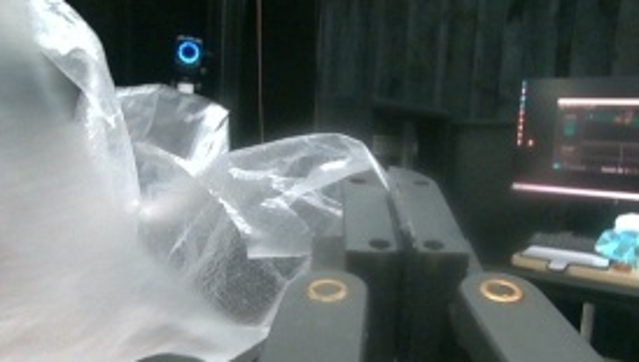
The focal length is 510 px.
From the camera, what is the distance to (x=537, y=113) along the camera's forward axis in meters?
1.56

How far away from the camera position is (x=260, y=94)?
1.74 meters

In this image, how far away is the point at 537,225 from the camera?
1828 millimetres

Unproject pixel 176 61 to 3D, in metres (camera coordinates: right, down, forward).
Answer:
(-0.443, -0.370, 1.612)

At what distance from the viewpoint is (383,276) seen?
7.8 centimetres

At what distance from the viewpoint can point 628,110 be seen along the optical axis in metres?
1.41

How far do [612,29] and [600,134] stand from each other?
553 mm

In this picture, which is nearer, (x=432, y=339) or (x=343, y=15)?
(x=432, y=339)

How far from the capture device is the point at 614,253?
119.6cm

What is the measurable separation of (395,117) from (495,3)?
24.21 inches

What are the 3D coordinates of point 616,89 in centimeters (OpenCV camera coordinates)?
(86.0, -26.3, 142.4)

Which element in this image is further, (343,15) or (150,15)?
(343,15)

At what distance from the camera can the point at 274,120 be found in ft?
5.77

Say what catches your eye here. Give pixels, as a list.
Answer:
- bag [236,197]

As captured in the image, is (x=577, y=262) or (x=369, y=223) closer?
(x=369, y=223)

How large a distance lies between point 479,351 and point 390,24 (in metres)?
2.31

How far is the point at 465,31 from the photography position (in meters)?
2.06

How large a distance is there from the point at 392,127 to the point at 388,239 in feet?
6.72
